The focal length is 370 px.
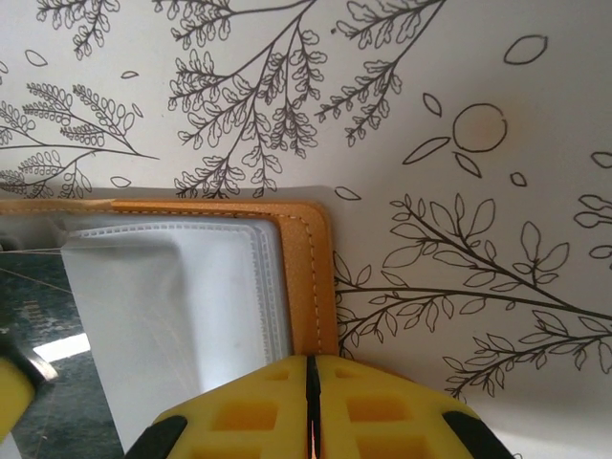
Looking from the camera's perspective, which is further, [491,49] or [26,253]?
[26,253]

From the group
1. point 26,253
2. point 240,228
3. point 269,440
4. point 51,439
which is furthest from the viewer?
point 51,439

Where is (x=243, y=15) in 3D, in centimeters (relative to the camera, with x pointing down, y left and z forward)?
(-4.3, 1.3, 7.4)

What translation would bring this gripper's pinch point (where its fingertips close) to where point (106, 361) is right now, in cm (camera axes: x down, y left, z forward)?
(0.4, 6.1, 1.6)

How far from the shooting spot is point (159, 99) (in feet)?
0.28

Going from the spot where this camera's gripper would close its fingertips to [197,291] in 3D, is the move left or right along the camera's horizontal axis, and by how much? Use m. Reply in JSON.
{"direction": "left", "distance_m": 0.029}

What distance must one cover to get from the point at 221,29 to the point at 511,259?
75 millimetres

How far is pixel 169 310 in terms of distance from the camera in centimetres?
9.7

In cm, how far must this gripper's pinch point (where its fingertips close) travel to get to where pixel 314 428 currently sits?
1.5

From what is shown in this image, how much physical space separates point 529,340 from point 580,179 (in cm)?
3.4

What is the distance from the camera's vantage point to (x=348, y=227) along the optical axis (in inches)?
3.22

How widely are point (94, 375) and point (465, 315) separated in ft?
0.35

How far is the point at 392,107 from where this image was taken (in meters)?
0.07

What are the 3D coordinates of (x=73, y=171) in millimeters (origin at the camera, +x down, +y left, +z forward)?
(-16, 65, 103)

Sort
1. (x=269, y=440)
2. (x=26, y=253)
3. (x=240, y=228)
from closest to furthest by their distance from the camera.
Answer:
(x=269, y=440) → (x=240, y=228) → (x=26, y=253)

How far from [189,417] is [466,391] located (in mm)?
61

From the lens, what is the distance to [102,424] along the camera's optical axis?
120 mm

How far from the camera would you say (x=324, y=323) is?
0.289 feet

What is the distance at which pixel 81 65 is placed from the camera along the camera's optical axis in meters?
0.09

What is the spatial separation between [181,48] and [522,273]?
3.36 inches

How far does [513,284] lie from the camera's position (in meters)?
0.07

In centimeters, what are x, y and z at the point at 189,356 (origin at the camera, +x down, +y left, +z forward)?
(3.4, 3.2, 10.0)

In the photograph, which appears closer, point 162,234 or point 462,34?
point 462,34

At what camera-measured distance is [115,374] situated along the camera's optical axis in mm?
110

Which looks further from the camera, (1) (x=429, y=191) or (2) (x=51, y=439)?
(2) (x=51, y=439)

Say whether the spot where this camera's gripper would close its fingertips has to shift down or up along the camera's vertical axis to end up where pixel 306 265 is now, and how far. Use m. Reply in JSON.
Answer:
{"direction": "up", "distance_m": 0.028}

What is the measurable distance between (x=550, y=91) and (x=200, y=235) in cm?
7.4
